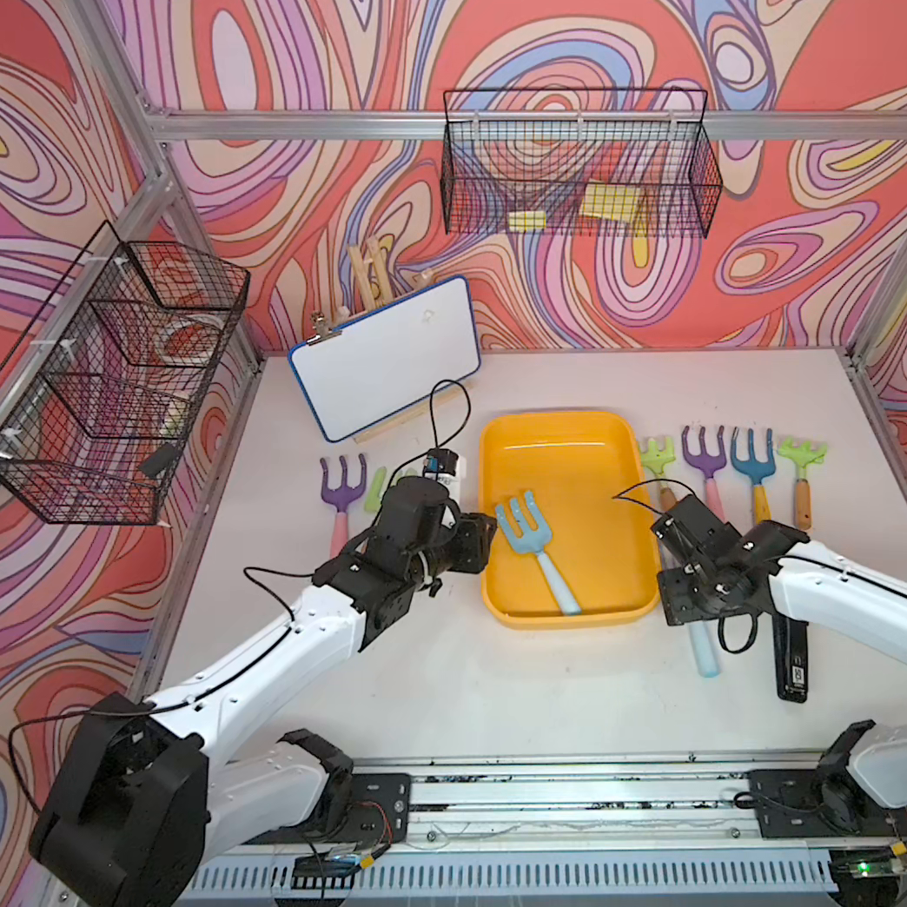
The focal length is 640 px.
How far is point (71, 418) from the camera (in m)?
0.731
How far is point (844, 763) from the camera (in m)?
0.649
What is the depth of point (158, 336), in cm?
88.3
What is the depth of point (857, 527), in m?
0.996
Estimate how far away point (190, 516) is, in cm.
105.5
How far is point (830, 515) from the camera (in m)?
1.008
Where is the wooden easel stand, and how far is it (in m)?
(369, 281), 0.928 m
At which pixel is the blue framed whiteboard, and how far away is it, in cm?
(364, 371), 93.3 cm
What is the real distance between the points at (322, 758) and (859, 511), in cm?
83.8
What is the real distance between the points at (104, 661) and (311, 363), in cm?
47.6
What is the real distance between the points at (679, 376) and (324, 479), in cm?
66.1
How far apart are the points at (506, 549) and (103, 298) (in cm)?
62.8
